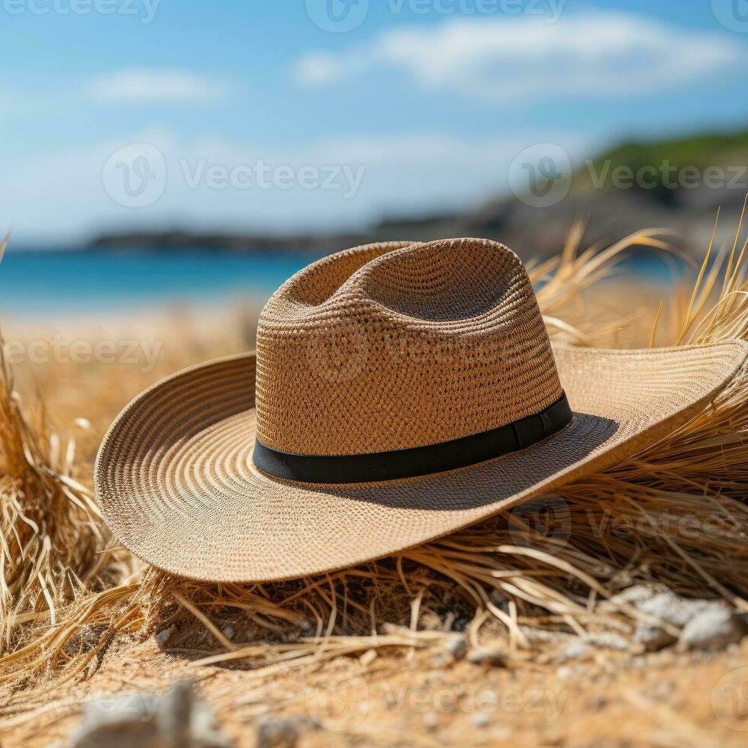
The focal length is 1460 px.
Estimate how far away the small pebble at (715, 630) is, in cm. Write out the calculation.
Edges: (680, 632), (744, 632)
Physical span: about 2.9 cm
Apparent span = 744 - 680 = 64 px
Distance from the camera = focal length * physical span / apparent span = 1460 * 2.9 / 64 = 66.2 cm
